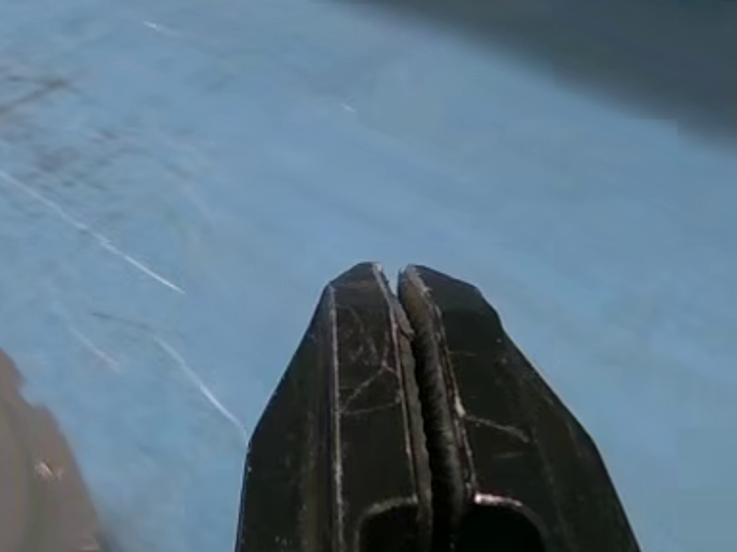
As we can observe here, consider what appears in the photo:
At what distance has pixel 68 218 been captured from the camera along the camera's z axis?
0.799 feet

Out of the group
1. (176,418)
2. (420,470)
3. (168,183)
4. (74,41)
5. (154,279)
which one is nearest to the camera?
(420,470)

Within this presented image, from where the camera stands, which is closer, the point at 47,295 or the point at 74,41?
the point at 47,295

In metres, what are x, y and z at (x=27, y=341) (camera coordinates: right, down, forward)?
(-0.095, 0.019, 0.206)

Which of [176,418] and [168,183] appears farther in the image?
[168,183]

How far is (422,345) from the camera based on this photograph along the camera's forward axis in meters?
0.079

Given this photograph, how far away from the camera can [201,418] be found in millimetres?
199

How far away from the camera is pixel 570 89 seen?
36.4 cm

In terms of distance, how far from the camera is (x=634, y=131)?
34.5 cm

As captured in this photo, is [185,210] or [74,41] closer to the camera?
[185,210]

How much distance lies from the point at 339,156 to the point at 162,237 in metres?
0.080

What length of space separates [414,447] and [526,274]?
19.9 cm

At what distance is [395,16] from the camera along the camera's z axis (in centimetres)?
39.5

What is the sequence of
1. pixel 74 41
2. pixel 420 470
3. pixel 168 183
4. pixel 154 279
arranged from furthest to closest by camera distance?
pixel 74 41 → pixel 168 183 → pixel 154 279 → pixel 420 470

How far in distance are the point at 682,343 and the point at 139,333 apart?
0.167 meters

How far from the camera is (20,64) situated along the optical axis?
1.004ft

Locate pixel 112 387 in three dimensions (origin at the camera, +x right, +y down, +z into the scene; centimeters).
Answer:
(-6.8, 3.0, 20.0)

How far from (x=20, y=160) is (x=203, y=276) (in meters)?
0.088

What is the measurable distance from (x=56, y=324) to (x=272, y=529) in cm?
17.1

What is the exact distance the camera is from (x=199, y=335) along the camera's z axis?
21.8 cm

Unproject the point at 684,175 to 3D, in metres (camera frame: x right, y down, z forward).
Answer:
(0.130, -0.042, 0.324)

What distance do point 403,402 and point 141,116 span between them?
250 mm

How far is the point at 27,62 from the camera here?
307 millimetres
